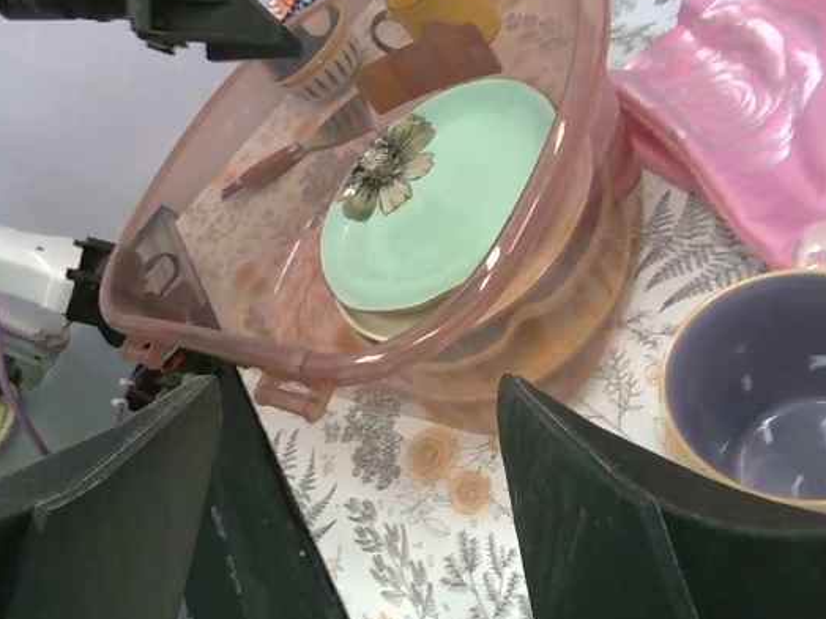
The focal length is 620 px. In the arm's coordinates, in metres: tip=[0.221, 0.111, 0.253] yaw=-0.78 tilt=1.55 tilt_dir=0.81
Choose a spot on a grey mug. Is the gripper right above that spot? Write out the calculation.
Grey mug: at (788, 381)
Where the gripper would land: (656, 597)
Error right in the picture ≈ 0.089 m
Error up in the picture ≈ 0.067 m
Picture right, in the arm's axes = (cos(yaw), sin(yaw)) = (cos(-0.78), sin(-0.78)) = (0.711, -0.703)
Picture up, in the arm's axes = (-sin(yaw), cos(yaw)) = (0.703, 0.711)
Move = error right * picture right + error up * picture up = 0.089 * (0.711, -0.703) + 0.067 * (0.703, 0.711) = (0.110, -0.015) m
Target = tip + move = (0.221, 0.111) + (0.110, -0.015) = (0.331, 0.096) m
Distance to move = sqrt(0.110^2 + (-0.015)^2) = 0.111 m
Lined up (within 0.02 m)? 0.111 >= 0.02, so no
